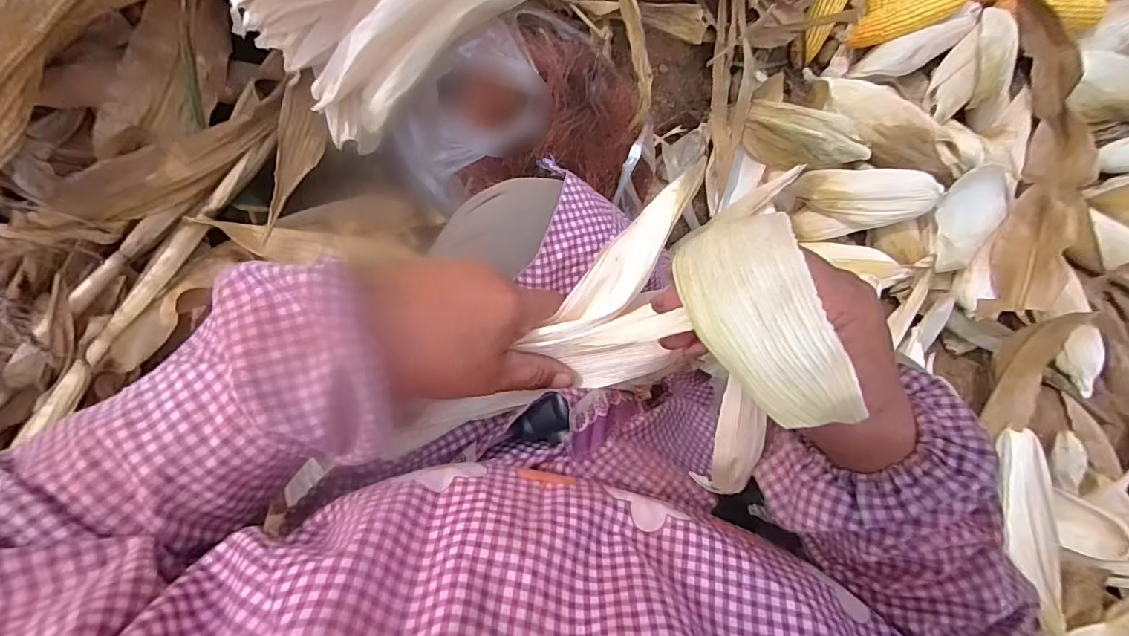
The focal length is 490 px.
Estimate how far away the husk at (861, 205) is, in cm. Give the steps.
Edge pixels: (789, 213), (945, 189)
Real size ≈ 25.0 cm
Size in pixels = √((945 - 789)² + (213 - 189)²) = 158 px
Distance from the camera = focal length × real size / size in pixels = 490 × 25.0 / 158 = 77.5 cm
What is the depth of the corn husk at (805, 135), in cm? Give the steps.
Edge pixels: (744, 127), (870, 155)
Real size ≈ 20.4 cm
Size in pixels = √((870 - 744)² + (155 - 127)²) = 129 px
Distance from the camera = focal length × real size / size in pixels = 490 × 20.4 / 129 = 77.5 cm
